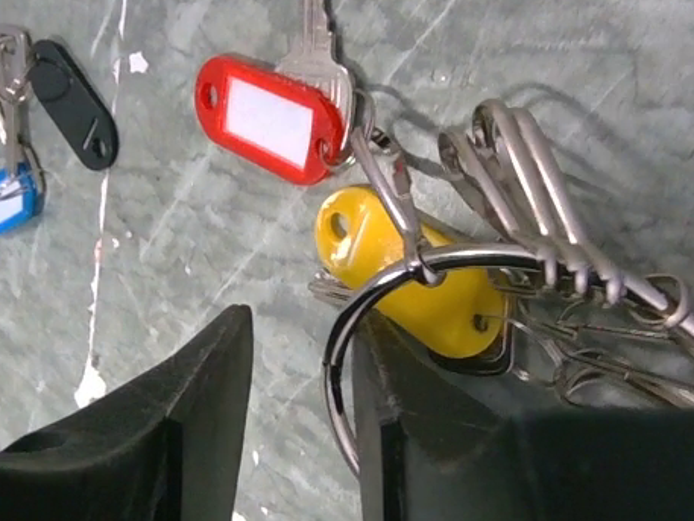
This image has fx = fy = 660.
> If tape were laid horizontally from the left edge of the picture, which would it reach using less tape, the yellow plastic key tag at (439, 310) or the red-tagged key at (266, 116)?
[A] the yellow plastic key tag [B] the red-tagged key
[B]
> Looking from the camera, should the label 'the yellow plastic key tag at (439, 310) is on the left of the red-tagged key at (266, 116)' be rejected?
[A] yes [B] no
[A]
